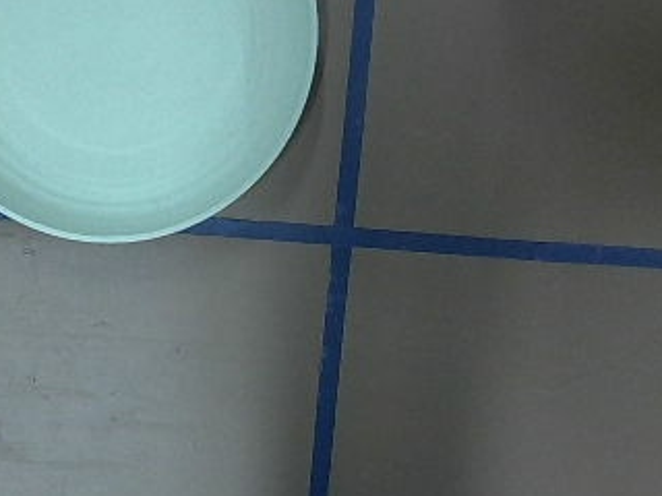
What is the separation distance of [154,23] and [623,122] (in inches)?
9.49

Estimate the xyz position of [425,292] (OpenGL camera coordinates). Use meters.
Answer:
(0.048, -0.023, -0.500)

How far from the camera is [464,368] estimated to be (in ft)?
1.658

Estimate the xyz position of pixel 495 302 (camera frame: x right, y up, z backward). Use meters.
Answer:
(0.083, -0.028, -0.504)

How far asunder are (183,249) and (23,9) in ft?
0.469

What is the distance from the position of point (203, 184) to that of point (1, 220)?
10.6 centimetres

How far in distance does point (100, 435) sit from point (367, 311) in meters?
0.153

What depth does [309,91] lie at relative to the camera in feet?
1.516

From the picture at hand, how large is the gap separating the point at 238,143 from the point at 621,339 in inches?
8.72

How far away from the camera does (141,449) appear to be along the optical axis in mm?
489

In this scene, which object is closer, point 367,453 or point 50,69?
point 50,69

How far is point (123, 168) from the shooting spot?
473 mm

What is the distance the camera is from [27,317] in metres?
0.478

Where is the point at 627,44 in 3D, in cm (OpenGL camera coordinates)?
(14.7, 10.2, -50.2)

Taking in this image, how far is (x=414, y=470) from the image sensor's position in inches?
19.94

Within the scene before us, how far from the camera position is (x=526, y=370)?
0.509 meters

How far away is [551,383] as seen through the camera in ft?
1.676

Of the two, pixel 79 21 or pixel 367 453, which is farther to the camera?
pixel 367 453

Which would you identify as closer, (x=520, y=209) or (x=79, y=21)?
(x=79, y=21)

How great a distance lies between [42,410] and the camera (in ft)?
1.581

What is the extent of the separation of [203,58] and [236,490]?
223 millimetres
